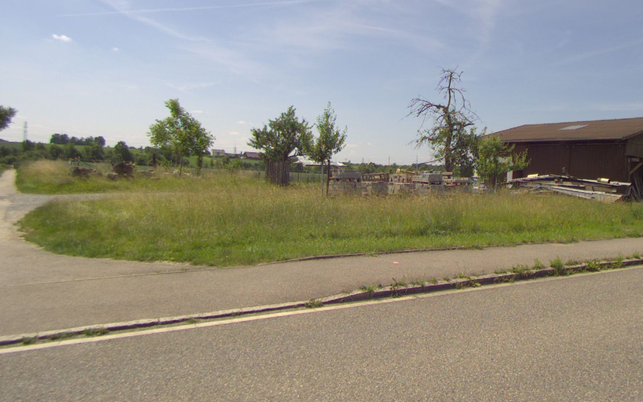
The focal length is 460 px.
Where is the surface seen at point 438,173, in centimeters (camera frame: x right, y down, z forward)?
(501, -110, 1925)

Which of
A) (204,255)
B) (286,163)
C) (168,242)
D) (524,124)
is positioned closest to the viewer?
(204,255)

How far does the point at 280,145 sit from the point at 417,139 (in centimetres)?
838

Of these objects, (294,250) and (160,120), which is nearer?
(294,250)

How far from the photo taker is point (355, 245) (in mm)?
8114

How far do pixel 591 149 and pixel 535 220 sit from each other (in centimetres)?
2469

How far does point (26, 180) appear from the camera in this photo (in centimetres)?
2457

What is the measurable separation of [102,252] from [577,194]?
55.5 ft

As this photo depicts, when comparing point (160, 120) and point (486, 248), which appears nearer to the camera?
point (486, 248)

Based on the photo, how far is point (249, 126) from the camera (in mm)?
31134

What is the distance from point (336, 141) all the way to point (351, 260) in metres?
10.1

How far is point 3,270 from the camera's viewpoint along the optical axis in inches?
259

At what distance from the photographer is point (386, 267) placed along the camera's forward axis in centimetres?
686

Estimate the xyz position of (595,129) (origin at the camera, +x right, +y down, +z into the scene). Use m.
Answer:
(19.89, -4.95, 31.55)

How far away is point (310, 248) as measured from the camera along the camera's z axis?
7.75 metres

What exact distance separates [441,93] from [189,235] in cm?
1999

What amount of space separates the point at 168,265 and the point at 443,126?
21.4 metres

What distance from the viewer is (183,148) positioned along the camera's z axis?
32.3 meters

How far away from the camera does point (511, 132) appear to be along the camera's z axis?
38138 mm

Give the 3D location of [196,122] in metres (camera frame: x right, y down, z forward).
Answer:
(-8.37, -5.10, 31.75)

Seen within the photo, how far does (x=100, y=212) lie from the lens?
38.5ft

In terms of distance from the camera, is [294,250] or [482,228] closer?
[294,250]

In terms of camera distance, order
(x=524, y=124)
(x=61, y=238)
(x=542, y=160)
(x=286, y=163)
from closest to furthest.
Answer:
(x=61, y=238)
(x=286, y=163)
(x=542, y=160)
(x=524, y=124)
